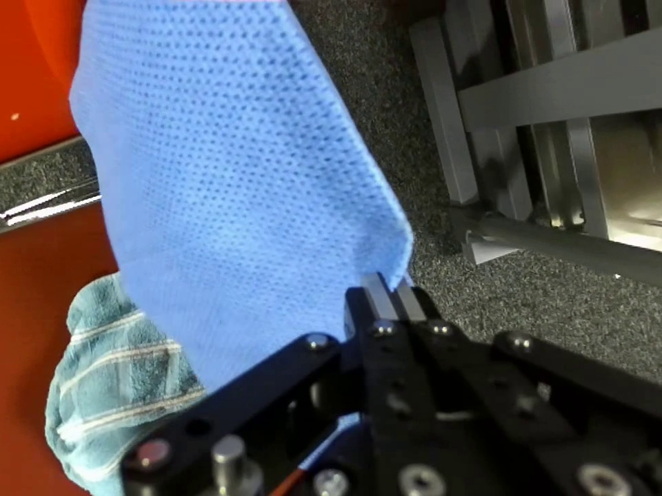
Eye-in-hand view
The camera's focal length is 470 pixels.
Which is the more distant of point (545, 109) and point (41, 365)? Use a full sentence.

In terms of distance to the camera, between point (545, 109) and point (41, 365) the larger belongs to point (545, 109).

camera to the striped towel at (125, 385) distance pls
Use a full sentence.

The camera is separated from the striped towel at (125, 385) by 45.0 centimeters.

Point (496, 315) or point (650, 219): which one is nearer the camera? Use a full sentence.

Out of point (496, 315) and point (650, 219), closest to the camera is point (650, 219).

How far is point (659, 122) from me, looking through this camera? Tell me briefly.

The distance between the lens and point (659, 122) is 74.2 centimeters.

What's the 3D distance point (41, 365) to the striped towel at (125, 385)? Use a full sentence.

Going straight from point (41, 365) to the striped towel at (125, 385) covers 12.4 centimeters.

